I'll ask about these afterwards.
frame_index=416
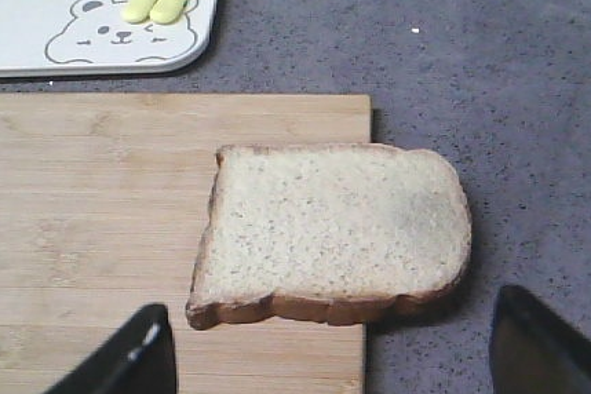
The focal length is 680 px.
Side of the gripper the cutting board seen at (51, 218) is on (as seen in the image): left
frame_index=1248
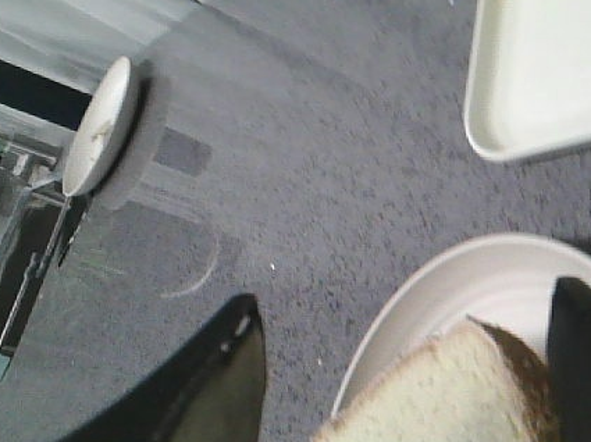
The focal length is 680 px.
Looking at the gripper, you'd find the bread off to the right in this shot.
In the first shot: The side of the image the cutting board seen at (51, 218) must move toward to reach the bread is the right.
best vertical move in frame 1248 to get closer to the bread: down
